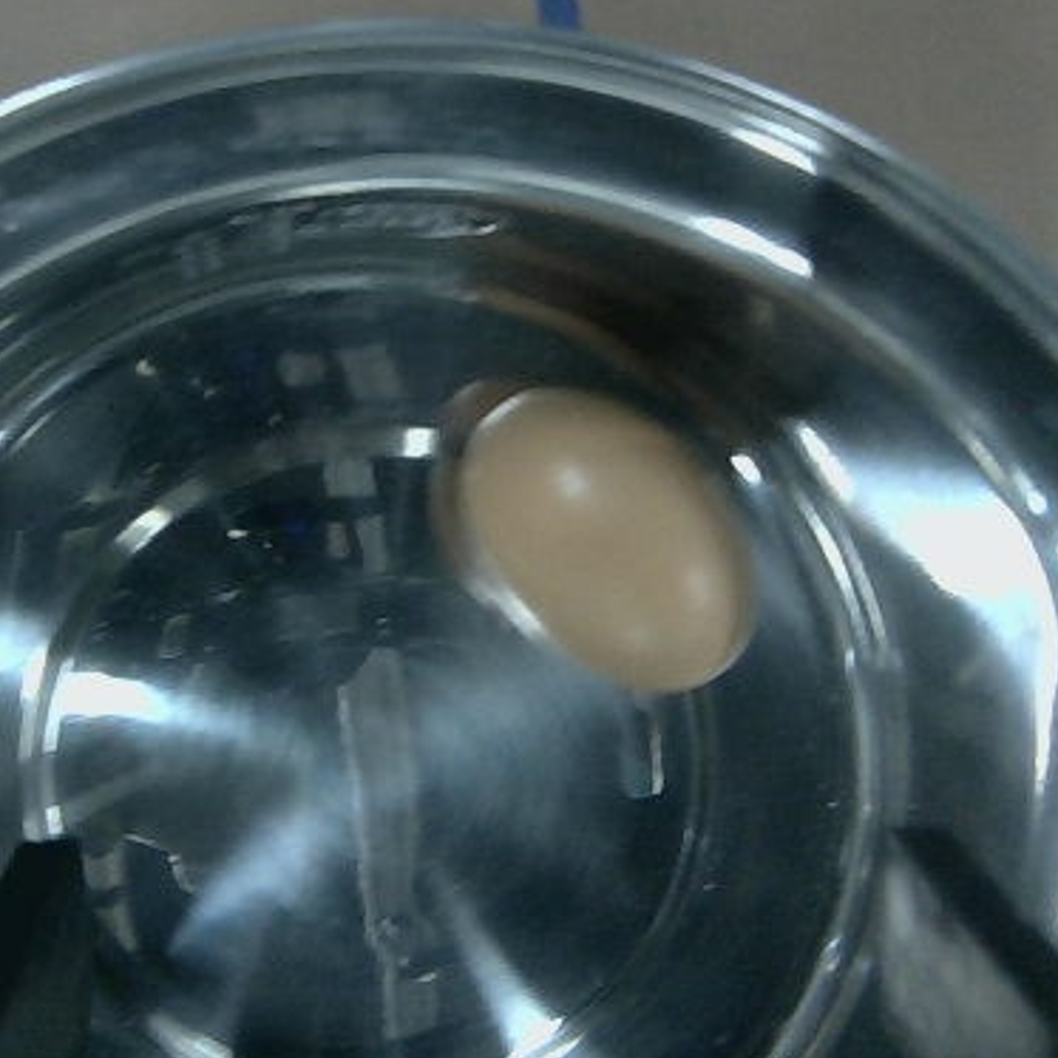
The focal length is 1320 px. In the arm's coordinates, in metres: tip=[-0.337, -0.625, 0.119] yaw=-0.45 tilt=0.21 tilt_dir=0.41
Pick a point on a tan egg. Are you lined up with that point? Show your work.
Tan egg: at (594, 523)
Going straight down, the gripper lands at: (370, 720)
Gap right in the image ≈ 0.036 m
Gap up in the image ≈ 0.038 m
Image right, in the arm's axes = (cos(yaw), sin(yaw)) = (cos(-0.45), sin(-0.45)) = (0.900, -0.435)
Image up, in the arm's axes = (-sin(yaw), cos(yaw)) = (0.435, 0.900)
Move = gap right × image right + gap up × image up = 0.036 × (0.900, -0.435) + 0.038 × (0.435, 0.900) = (0.049, 0.019) m
Goal = tip + move = (-0.337, -0.625) + (0.049, 0.019) = (-0.288, -0.606) m
Distance to move = √(0.049² + 0.019²) = 0.053 m
Lined up (within 0.02 m)? 0.053 ≥ 0.02, so no
